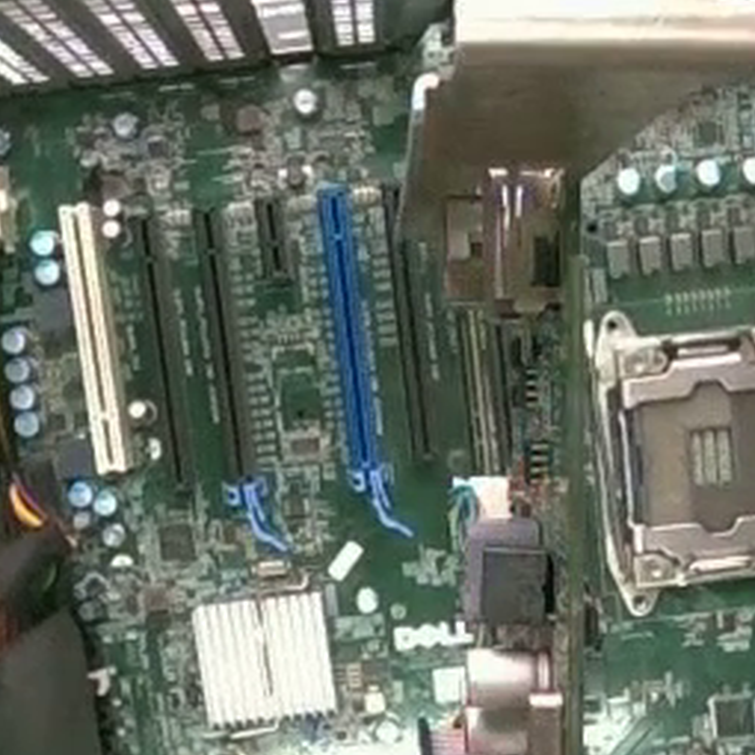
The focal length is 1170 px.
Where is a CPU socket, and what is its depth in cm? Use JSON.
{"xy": [709, 433], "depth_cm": 39.0}
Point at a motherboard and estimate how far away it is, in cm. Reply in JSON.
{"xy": [270, 415], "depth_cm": 38.7}
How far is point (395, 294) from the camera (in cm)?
37.7
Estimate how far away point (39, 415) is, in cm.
38.4
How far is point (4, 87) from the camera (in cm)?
36.2
